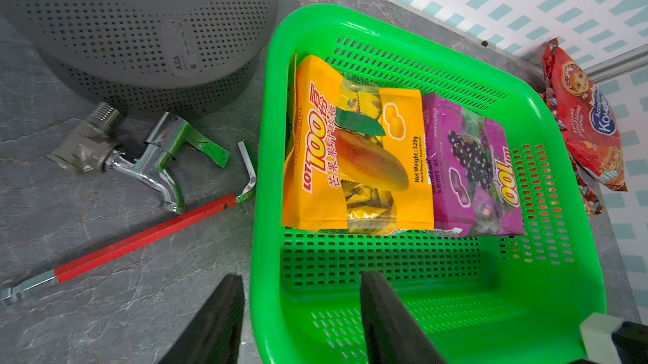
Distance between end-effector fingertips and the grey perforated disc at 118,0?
8.4 in
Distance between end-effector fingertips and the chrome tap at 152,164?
6.3 in
